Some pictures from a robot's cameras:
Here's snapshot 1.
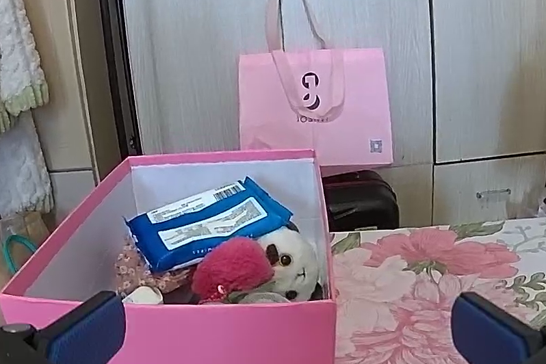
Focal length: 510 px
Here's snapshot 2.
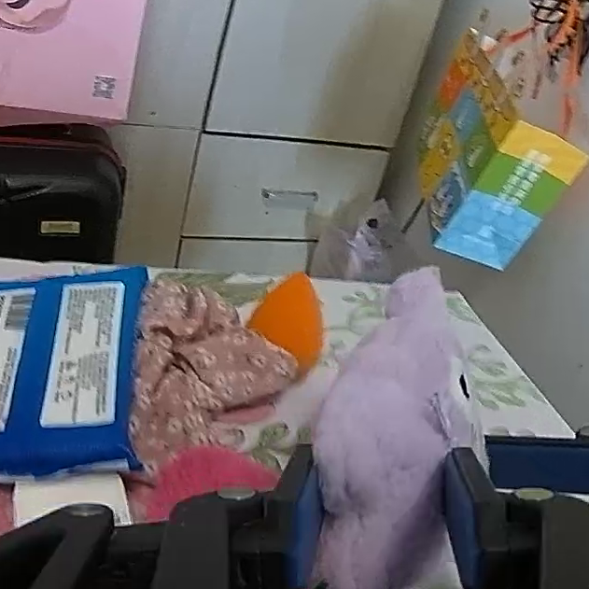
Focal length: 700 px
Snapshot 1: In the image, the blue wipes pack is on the left.
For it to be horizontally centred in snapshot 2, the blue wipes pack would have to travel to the right.
